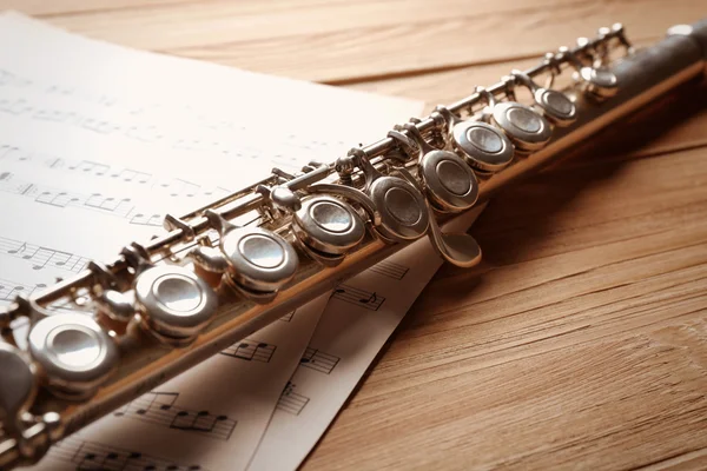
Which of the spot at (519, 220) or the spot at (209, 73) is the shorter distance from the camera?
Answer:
The spot at (519, 220).
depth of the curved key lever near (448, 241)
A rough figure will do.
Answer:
10 in.
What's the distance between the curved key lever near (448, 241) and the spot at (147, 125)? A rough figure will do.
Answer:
4 in.
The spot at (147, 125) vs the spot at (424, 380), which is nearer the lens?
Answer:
The spot at (424, 380).
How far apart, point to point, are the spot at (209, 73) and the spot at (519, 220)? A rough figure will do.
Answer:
4 in.
